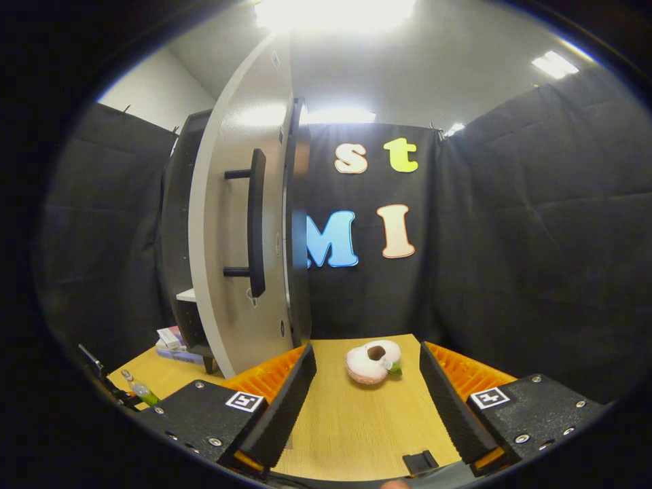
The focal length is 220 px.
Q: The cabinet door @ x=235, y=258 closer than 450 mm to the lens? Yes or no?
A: yes
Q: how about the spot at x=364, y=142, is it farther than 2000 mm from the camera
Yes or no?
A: no
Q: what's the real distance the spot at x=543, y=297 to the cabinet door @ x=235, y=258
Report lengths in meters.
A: 0.758 m
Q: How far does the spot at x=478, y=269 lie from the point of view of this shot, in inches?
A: 26.2 in
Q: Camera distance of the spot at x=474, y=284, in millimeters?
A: 678 mm
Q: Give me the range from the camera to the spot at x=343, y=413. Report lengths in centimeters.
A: 40.3 cm
